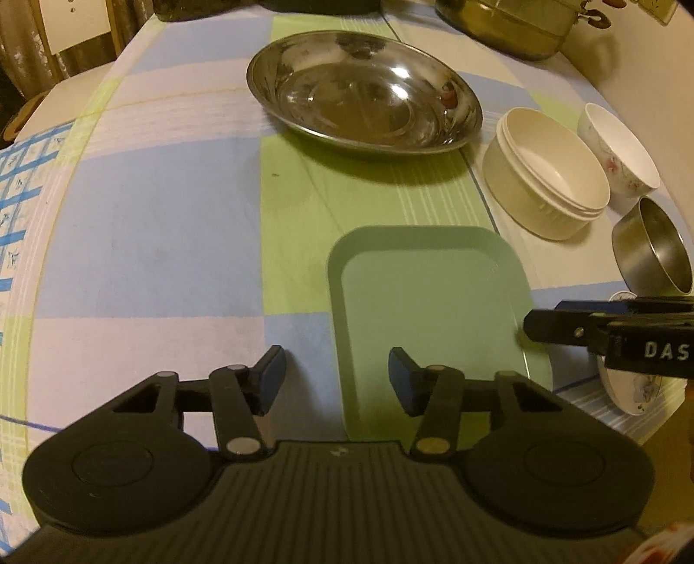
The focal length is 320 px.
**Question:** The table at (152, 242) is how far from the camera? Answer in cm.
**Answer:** Roughly 19.0 centimetres from the viewpoint.

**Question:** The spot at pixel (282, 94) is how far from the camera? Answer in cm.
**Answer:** Roughly 24.6 centimetres from the viewpoint.

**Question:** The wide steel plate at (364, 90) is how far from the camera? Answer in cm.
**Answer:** Roughly 27.5 centimetres from the viewpoint.

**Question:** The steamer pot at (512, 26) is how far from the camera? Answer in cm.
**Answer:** Roughly 33.5 centimetres from the viewpoint.

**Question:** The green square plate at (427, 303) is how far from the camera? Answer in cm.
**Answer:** Roughly 19.4 centimetres from the viewpoint.

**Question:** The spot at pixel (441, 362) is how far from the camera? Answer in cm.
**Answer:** Roughly 17.9 centimetres from the viewpoint.

